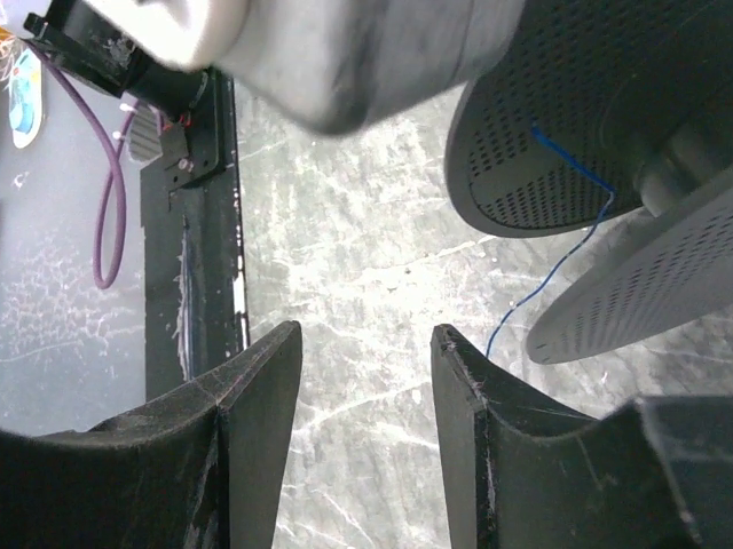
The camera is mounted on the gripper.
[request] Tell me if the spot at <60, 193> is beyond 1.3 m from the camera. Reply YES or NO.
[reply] NO
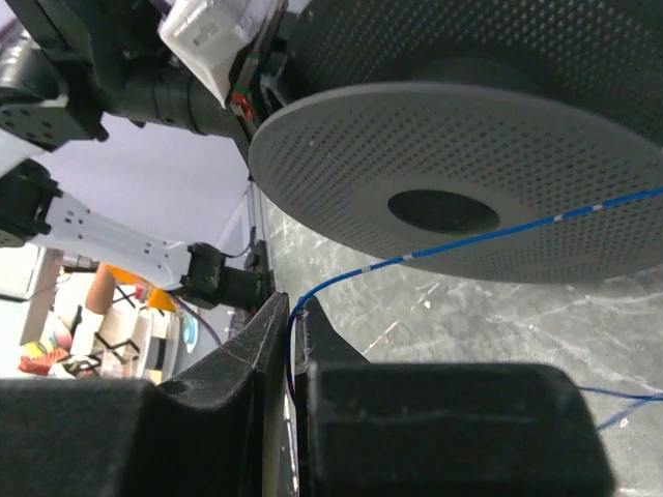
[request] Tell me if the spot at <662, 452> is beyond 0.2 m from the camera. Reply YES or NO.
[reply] YES
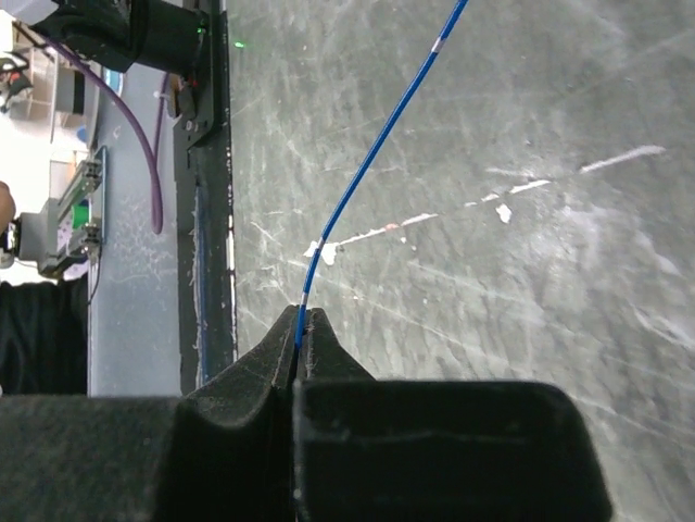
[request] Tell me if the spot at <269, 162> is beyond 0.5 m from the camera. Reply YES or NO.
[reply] NO
